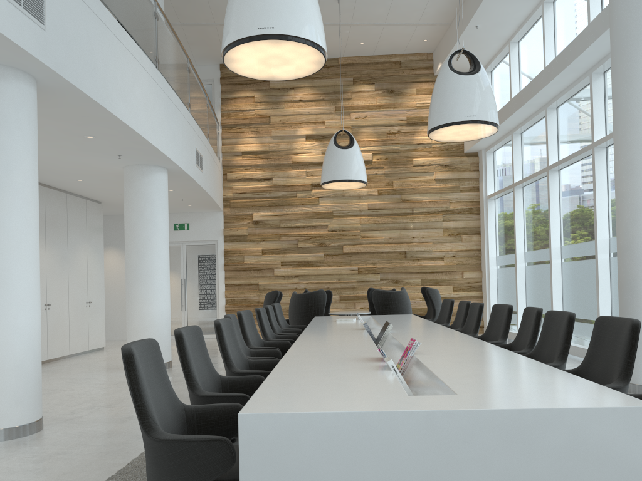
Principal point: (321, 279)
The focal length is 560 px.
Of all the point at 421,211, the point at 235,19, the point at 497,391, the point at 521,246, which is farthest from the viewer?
the point at 421,211

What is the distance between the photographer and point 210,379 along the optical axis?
11.4ft

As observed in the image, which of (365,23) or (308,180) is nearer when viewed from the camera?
(365,23)

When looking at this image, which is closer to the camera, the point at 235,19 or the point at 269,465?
the point at 269,465

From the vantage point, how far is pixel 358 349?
157 inches

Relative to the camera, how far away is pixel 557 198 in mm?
9647

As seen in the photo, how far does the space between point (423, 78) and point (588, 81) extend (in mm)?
5350

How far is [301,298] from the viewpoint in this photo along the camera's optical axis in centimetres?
910

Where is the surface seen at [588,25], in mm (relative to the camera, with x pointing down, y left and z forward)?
(-3355, -3543, 7366)

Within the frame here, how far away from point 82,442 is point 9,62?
316 centimetres

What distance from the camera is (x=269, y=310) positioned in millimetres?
7274

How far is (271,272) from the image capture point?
13.4 meters

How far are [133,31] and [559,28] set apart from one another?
7.02m

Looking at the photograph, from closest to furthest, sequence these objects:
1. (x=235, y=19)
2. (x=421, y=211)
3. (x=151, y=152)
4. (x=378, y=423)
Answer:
(x=378, y=423) < (x=235, y=19) < (x=151, y=152) < (x=421, y=211)

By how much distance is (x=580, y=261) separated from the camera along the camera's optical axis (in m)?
8.94

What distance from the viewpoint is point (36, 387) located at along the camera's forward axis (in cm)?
480

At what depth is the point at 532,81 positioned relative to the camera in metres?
9.31

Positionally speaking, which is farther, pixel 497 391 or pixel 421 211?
pixel 421 211

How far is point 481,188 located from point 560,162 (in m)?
3.76

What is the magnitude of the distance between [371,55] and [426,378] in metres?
11.9

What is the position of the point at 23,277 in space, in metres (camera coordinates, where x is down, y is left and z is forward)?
(-0.02, 2.51, 4.69)

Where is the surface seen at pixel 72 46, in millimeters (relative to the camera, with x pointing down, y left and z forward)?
(-2125, 2271, 5080)

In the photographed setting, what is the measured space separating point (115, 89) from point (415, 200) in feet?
27.7
